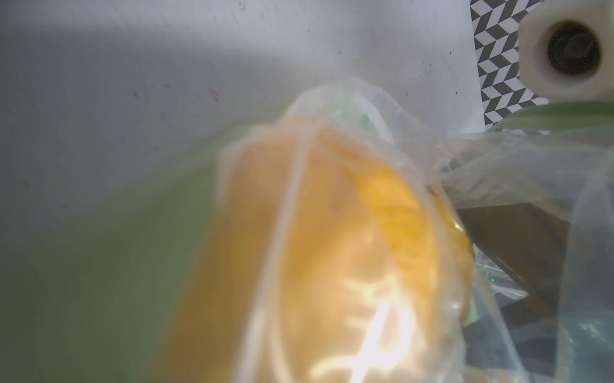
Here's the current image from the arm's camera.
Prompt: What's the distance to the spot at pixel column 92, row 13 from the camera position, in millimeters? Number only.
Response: 56

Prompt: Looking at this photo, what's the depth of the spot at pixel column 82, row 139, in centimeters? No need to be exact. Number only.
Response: 5

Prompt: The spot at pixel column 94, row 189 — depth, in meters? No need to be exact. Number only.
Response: 0.06

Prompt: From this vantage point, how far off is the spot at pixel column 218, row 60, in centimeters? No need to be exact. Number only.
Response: 8

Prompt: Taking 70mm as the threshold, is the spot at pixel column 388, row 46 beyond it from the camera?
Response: yes

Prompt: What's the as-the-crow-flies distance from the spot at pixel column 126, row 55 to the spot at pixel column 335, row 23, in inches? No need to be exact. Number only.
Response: 4

